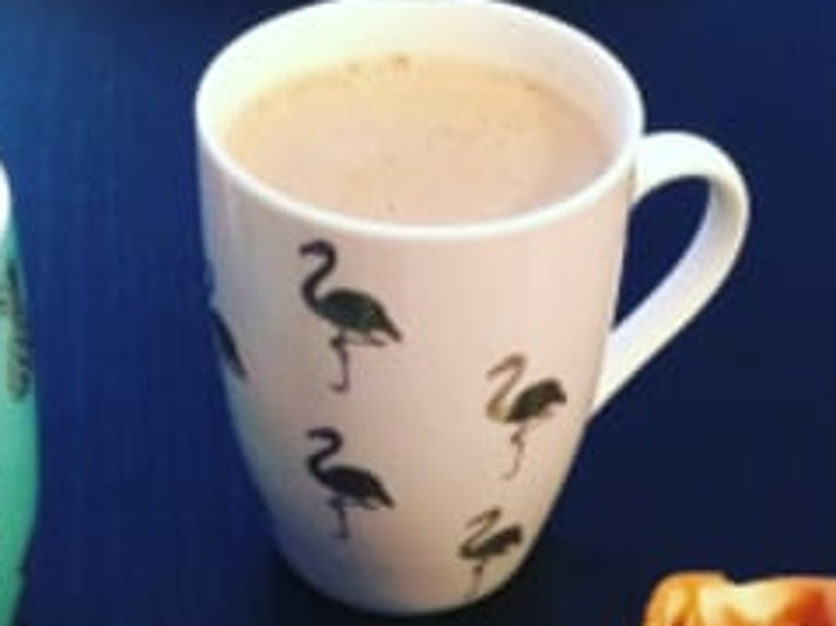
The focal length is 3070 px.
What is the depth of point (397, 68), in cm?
63.6
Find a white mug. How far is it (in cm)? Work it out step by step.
Location: (435, 302)
Edge pixels: (372, 610), (498, 1)
Size in pixels = √((498 - 372)² + (610 - 1)²) = 622 px
Real size ≈ 12.5 cm
Depth = focal length · real size / size in pixels = 3070 · 12.5 / 622 = 61.7 cm
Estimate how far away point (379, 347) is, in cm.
59.9
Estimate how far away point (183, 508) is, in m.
0.70
